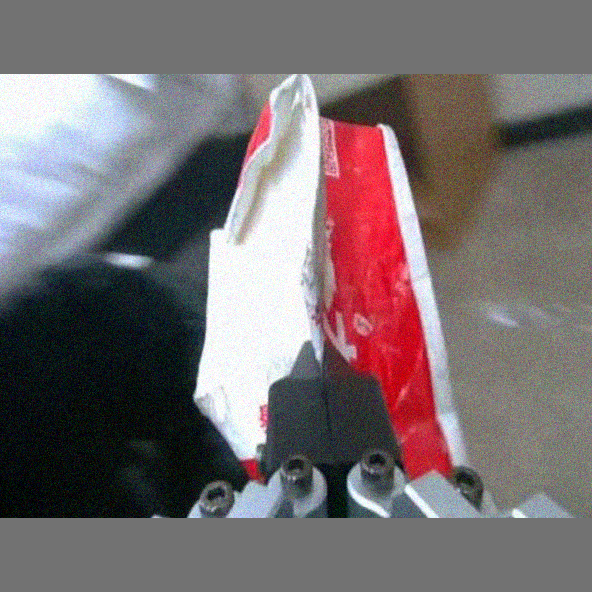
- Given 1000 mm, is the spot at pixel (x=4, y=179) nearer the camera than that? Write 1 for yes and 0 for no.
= 1
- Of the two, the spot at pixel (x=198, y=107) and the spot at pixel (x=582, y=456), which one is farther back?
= spot at pixel (x=198, y=107)
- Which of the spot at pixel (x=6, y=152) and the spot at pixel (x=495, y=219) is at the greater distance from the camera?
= spot at pixel (x=495, y=219)
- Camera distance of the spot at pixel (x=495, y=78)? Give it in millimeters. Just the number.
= 940
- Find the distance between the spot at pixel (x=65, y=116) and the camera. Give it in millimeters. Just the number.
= 700
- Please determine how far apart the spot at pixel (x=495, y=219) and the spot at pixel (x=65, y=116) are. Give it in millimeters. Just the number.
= 800
